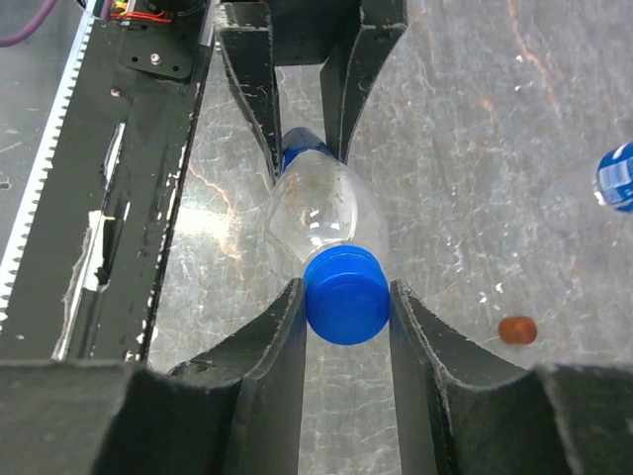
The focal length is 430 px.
Of the pair the spot at column 327, row 368 and the spot at column 339, row 315, the one farther out is the spot at column 339, row 315.
The spot at column 486, row 141 sits 50.5 centimeters from the camera.
From the viewpoint of this photo, the spot at column 304, row 192 is 20.9 centimeters away.
The spot at column 185, row 176 sits 44.0 centimeters from the camera.
Relative to the camera, the spot at column 142, row 151 sits at a depth of 43.7 centimeters.
The distance between the lens and the spot at column 223, row 26 is 16.7 centimeters.
